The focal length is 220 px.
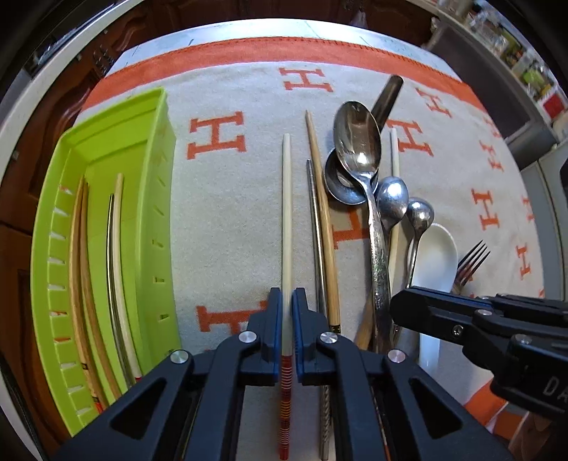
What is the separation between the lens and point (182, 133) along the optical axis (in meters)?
0.150

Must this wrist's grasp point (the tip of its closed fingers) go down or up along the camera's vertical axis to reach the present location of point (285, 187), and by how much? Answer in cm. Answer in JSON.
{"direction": "up", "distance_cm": 7.0}

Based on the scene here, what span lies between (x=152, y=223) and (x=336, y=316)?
11.8 centimetres

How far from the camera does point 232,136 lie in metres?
0.152

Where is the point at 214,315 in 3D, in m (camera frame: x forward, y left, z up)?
(0.123, 0.042, -0.046)

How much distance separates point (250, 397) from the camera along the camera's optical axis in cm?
11.2

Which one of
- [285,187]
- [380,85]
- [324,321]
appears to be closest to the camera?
[324,321]

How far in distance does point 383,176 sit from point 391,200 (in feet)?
0.089

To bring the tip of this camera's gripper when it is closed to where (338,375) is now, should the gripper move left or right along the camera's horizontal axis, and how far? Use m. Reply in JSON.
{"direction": "right", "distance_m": 0.019}

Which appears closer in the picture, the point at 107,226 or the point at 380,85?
the point at 107,226

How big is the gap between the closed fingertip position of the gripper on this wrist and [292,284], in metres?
0.010

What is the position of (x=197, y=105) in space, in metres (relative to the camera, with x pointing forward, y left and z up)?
(0.158, 0.077, 0.122)

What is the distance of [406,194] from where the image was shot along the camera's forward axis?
0.451ft

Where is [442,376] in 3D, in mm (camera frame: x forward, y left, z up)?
(119, -133, -114)

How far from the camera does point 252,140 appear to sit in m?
0.151

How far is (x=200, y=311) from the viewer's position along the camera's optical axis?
0.123 meters

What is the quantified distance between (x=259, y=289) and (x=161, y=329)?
6.2 cm

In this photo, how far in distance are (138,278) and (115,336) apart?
0.077 metres

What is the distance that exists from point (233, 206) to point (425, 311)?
125mm

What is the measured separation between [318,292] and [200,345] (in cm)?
8.2

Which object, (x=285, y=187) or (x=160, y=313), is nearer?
(x=160, y=313)

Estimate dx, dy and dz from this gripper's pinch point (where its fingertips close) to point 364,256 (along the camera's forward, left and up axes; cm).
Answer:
(0.7, -5.4, 2.4)

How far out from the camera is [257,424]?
108mm

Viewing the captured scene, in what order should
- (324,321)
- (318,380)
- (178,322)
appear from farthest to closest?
1. (178,322)
2. (324,321)
3. (318,380)

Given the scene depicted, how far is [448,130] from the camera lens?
0.177m

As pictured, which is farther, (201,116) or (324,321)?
(201,116)

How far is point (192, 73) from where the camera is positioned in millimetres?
170
